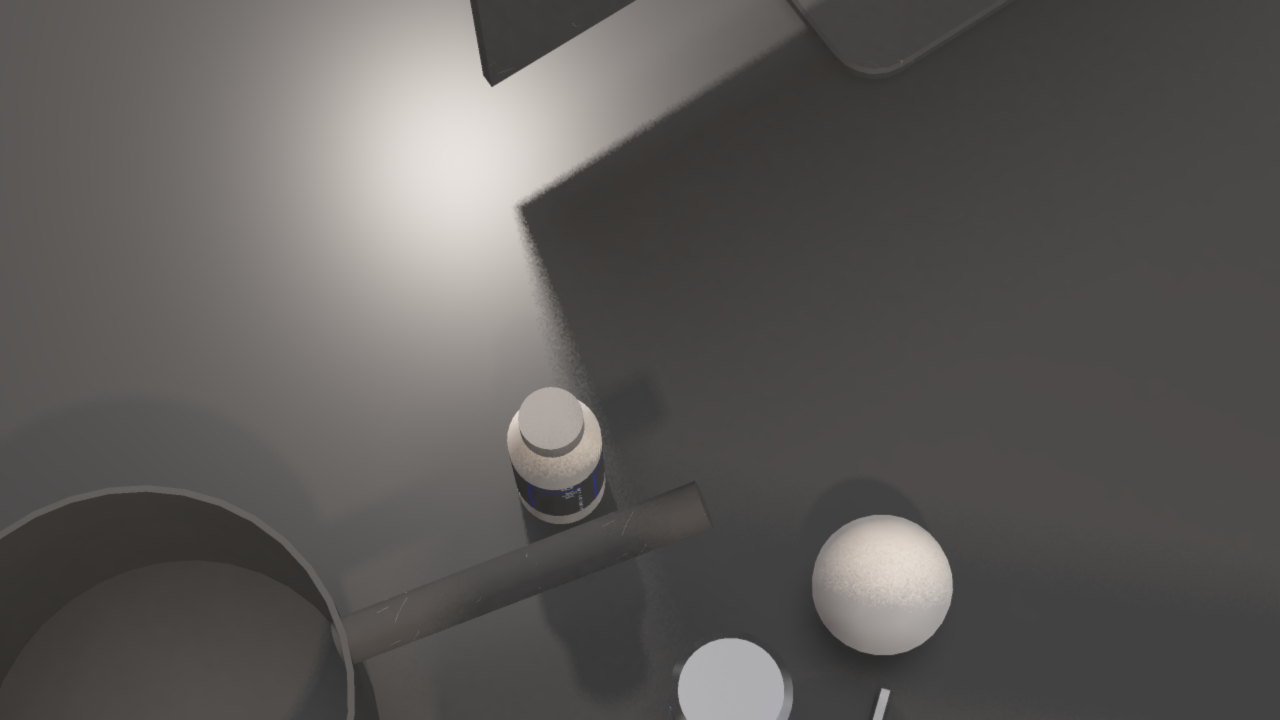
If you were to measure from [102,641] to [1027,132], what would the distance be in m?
0.54

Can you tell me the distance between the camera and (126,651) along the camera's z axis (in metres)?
1.07

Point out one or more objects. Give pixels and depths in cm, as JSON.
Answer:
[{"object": "bottle", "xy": [557, 456], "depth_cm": 101.1}]

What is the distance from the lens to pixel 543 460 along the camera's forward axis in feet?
3.33

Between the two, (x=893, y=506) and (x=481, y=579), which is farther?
(x=893, y=506)

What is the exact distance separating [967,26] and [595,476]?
33.0 centimetres

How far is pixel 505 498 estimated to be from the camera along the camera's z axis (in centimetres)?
109.8

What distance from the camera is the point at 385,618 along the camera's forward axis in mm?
958

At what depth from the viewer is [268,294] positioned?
1.14 metres

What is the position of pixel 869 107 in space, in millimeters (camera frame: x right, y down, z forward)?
(122, -134, 1168)

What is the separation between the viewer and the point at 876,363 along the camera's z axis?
3.674ft

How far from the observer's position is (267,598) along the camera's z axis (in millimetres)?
1079

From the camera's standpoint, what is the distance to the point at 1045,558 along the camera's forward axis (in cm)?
108.4

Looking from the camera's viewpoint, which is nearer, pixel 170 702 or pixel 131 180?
pixel 170 702

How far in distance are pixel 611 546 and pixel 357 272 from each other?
0.872 feet

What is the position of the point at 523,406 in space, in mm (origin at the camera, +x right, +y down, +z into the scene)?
(-53, 21, 1007)

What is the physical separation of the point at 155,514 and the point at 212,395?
0.12 m
